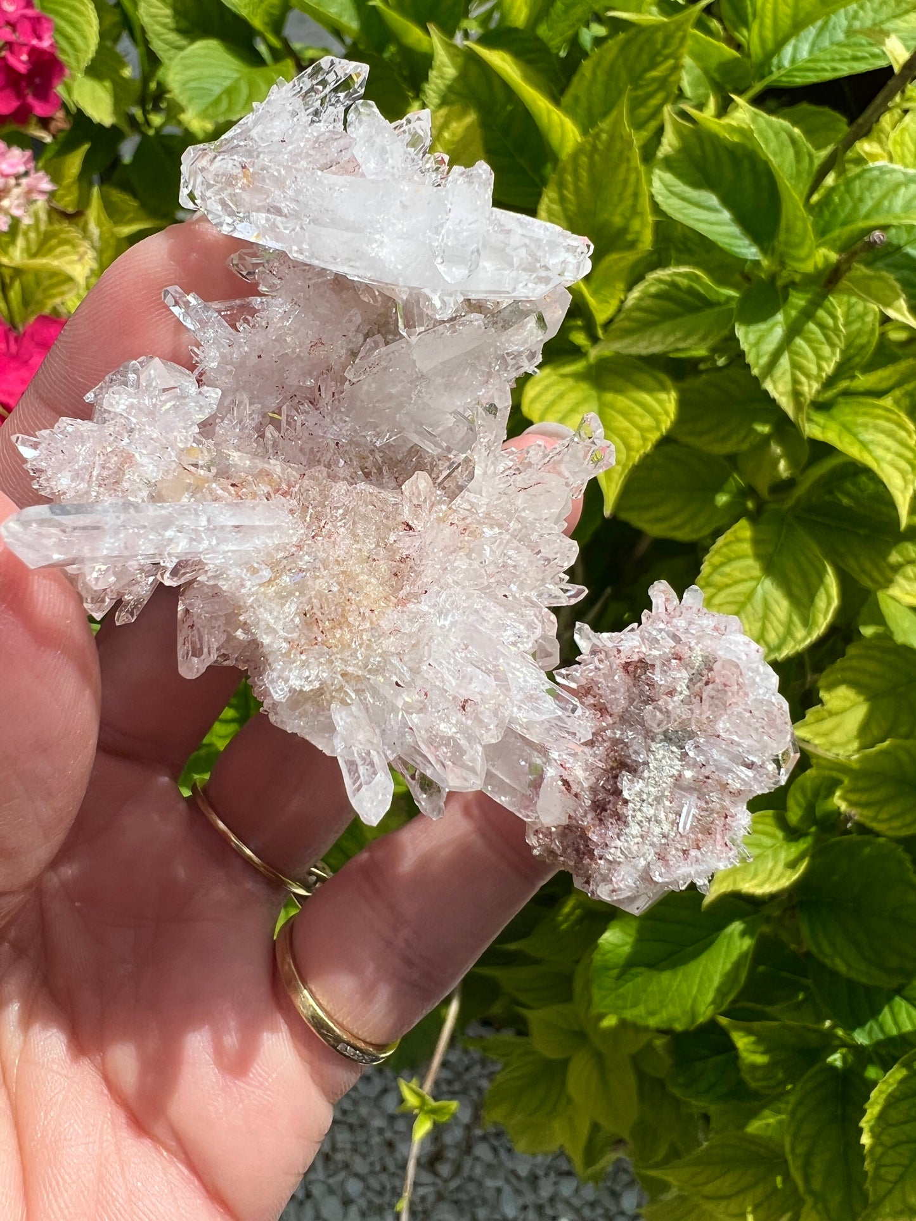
Query: For this image, is the clear quartz point seen at (371, 199) less than 0.09m away from the camera? (yes/no)
Result: no
Query: Camera-to-gold ring seen at (320, 1012) range?
Result: approx. 0.206m
Query: depth of the pink quartz cluster seen at (664, 752)
Result: approx. 0.185m
Query: Need to know if the spot at (348, 0) is further from the camera than the spot at (73, 687). (yes/no)
Result: yes
Query: Please tell me the depth of the spot at (348, 894) as seen from the camera.
Result: approx. 0.209m
Query: What is the depth value of the spot at (262, 448)?
Result: approx. 0.187m
Query: The pink quartz cluster seen at (664, 752) and the clear quartz point seen at (371, 199): distance?
Result: approx. 0.072m
